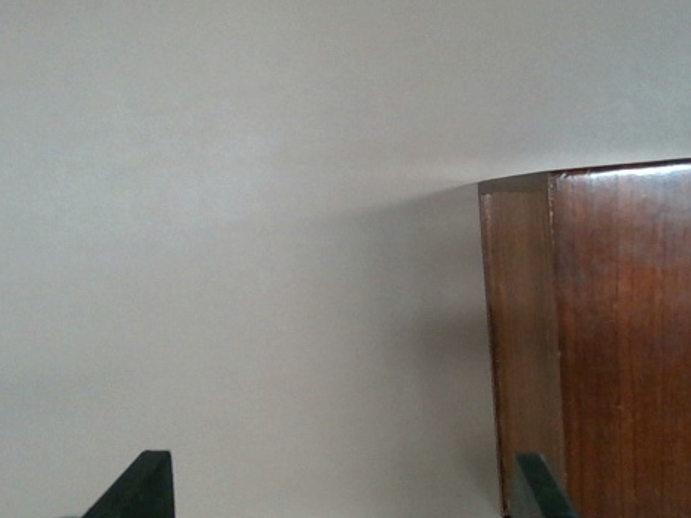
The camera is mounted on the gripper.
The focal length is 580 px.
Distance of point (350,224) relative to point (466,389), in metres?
0.202
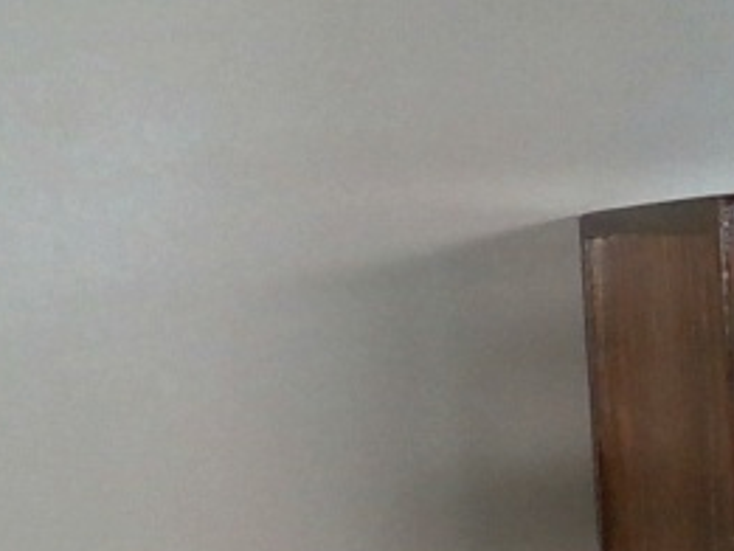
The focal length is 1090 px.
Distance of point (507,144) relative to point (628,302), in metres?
0.123
